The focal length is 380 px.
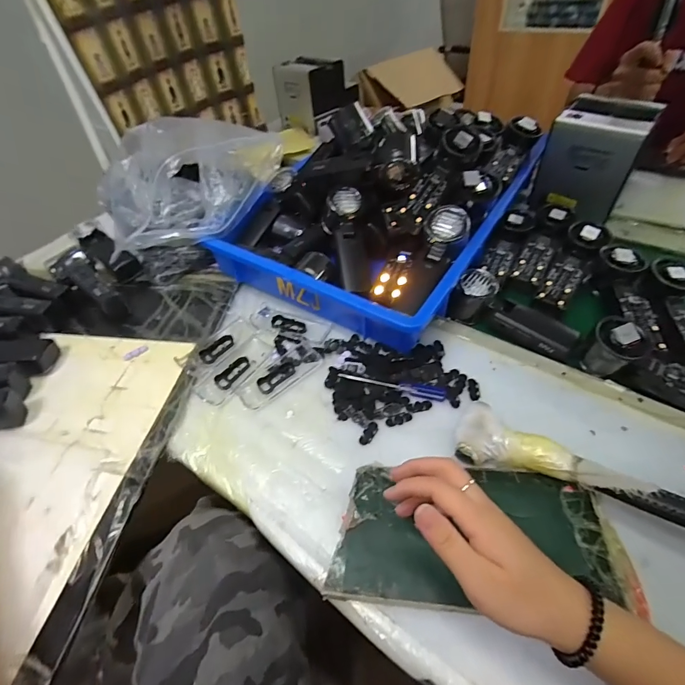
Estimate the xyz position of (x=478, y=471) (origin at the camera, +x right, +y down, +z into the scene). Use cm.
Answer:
(12.7, 12.1, 36.0)

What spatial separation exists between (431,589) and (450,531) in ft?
0.282

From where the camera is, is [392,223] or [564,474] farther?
[392,223]

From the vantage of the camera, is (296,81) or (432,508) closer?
(432,508)

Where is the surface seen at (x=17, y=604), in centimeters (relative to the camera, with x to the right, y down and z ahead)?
(-27.0, 21.8, 32.1)

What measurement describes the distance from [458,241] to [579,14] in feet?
5.966

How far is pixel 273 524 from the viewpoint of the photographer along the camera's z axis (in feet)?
1.179

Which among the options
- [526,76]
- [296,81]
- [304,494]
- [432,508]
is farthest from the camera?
[526,76]

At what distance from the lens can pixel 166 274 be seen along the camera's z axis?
60.7 cm

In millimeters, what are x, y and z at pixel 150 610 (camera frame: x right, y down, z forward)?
(-172, 239, 344)

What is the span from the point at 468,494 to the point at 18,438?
0.477 metres

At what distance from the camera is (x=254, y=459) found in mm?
406

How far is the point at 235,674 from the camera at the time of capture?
318mm

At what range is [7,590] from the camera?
0.328 m

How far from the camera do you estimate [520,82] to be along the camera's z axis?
1.746 metres

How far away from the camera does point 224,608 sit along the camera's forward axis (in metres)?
0.337

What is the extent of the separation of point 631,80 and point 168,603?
1.007 metres

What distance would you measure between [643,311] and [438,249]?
0.264m

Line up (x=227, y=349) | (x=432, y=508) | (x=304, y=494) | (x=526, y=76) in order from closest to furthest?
(x=432, y=508) → (x=304, y=494) → (x=227, y=349) → (x=526, y=76)

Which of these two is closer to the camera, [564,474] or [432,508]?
[432,508]

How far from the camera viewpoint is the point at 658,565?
0.318 m

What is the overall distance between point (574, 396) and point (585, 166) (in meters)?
0.394

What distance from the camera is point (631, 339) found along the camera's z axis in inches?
16.47
